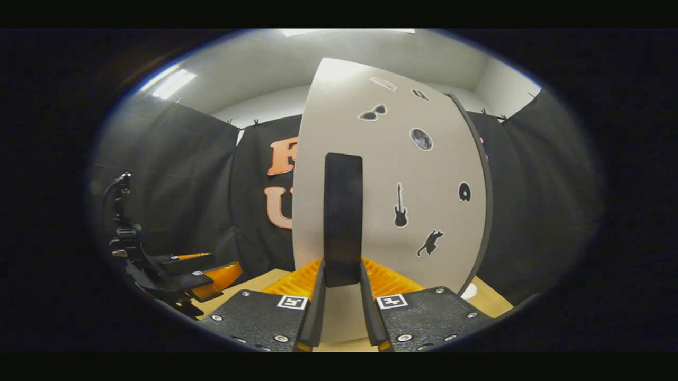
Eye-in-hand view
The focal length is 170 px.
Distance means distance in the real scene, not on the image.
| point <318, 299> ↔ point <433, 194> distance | 207 mm |
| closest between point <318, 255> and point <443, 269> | point <318, 255> |
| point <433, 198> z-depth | 210 mm |
